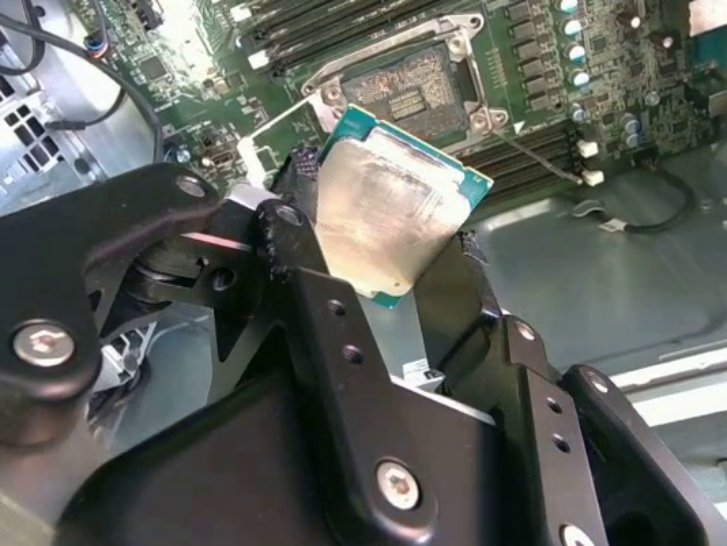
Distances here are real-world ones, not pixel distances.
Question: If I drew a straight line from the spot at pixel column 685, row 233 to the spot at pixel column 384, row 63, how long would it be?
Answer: Around 17.9 cm.

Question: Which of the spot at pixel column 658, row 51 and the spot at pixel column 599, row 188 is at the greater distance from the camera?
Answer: The spot at pixel column 599, row 188.

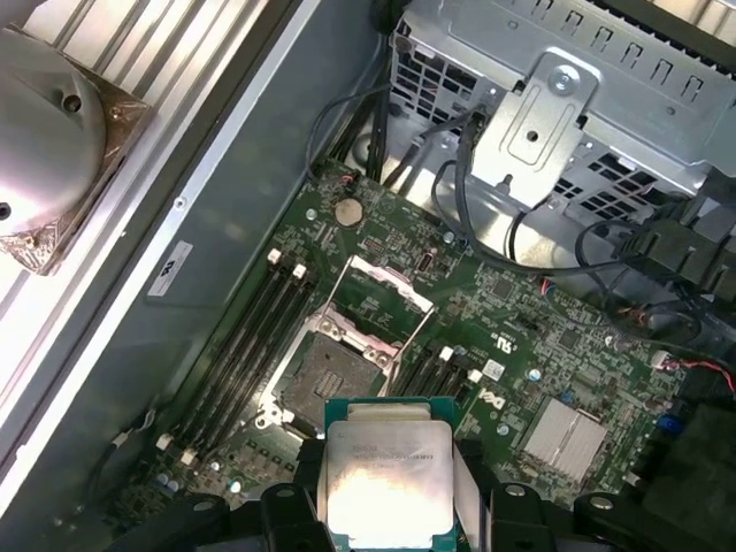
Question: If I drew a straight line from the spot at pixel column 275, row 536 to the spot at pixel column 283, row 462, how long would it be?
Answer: Around 24.2 cm.

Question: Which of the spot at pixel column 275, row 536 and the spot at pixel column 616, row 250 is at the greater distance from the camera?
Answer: The spot at pixel column 616, row 250.

